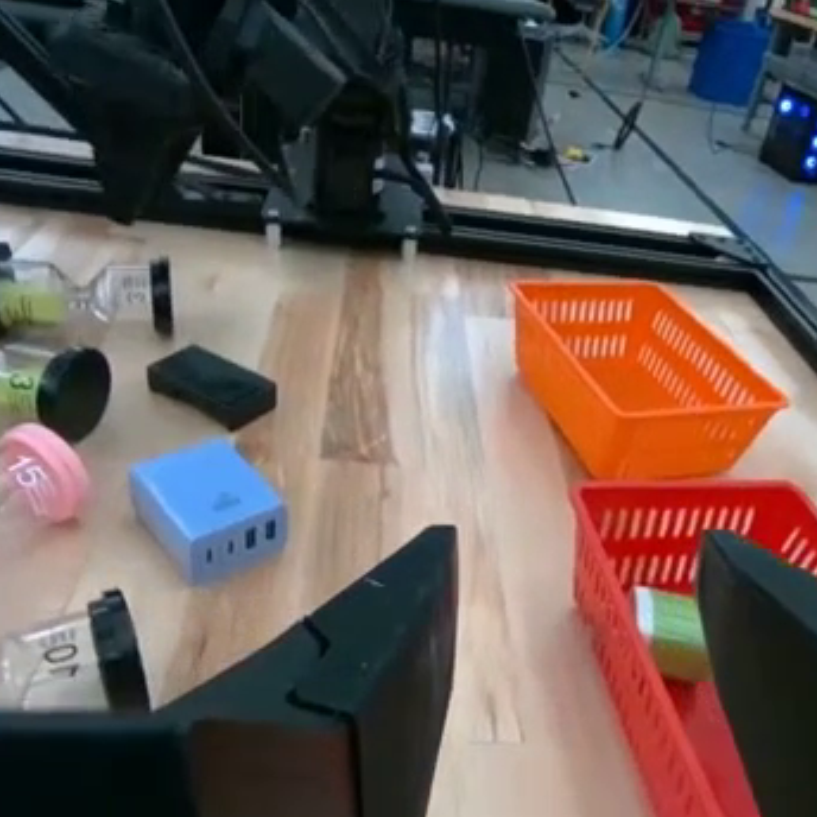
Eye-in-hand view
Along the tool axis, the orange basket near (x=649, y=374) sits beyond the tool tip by 16in.
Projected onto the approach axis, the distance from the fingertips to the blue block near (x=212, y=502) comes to 8in.
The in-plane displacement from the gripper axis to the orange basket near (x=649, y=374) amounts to 3in right and 4in down.
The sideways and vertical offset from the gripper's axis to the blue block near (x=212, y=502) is 5in left and 3in down.
